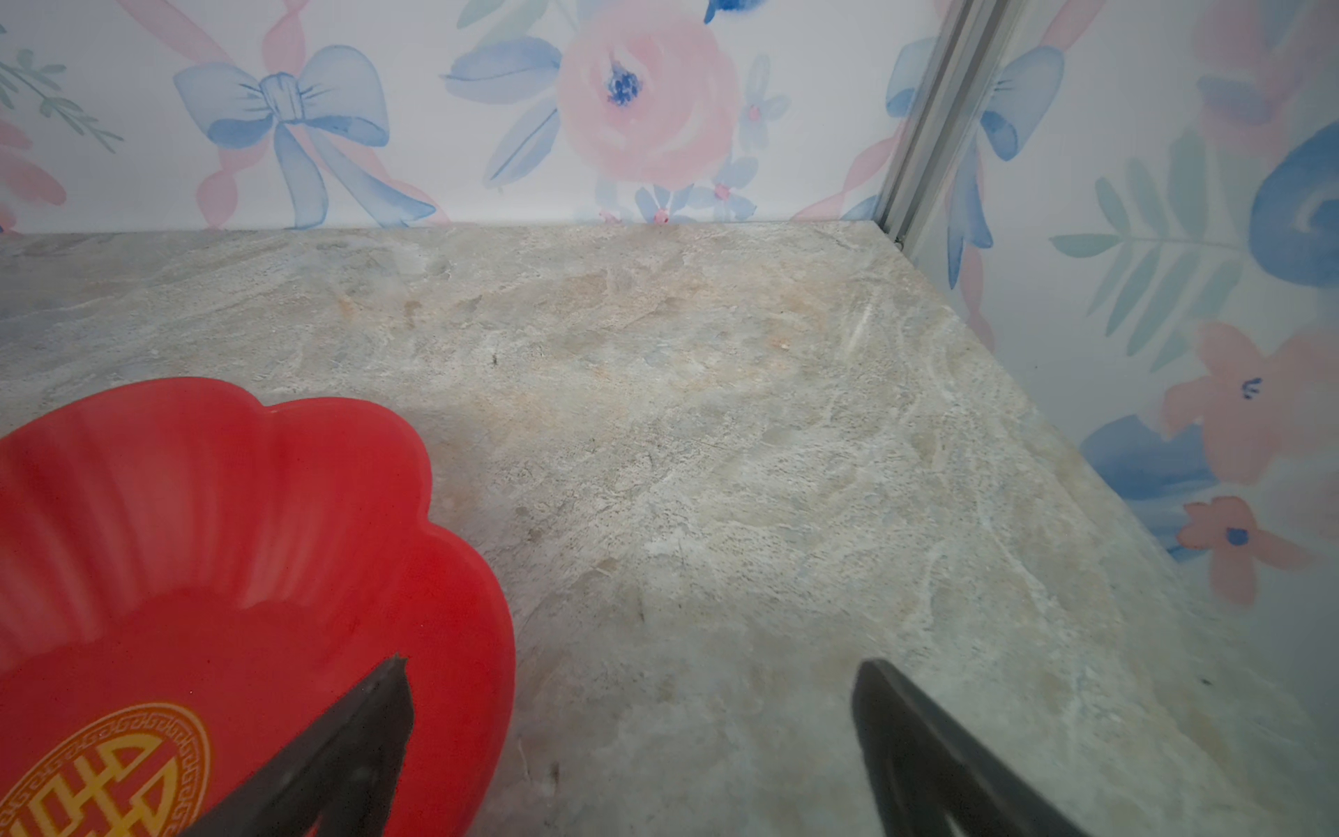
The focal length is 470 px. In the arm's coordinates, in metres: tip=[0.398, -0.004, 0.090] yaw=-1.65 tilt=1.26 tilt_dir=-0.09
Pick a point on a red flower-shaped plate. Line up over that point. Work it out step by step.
Red flower-shaped plate: pixel (225, 556)
Going straight down, the gripper lands at: (622, 775)
Gap right in the image ≈ -0.156 m
Gap up in the image ≈ 0.066 m
Image right, in the arm's axes = (cos(yaw), sin(yaw)) = (cos(-1.65), sin(-1.65)) = (-0.079, -0.997)
Image up, in the arm's axes = (-sin(yaw), cos(yaw)) = (0.997, -0.079)
Move = gap right · image right + gap up · image up = -0.156 · (-0.079, -0.997) + 0.066 · (0.997, -0.079) = (0.078, 0.150) m
Target = tip + move = (0.398, -0.004) + (0.078, 0.150) = (0.476, 0.146) m
Distance to move = √(0.078² + 0.150²) = 0.169 m
Lined up already (within 0.02 m)? 0.169 ≥ 0.02, so no
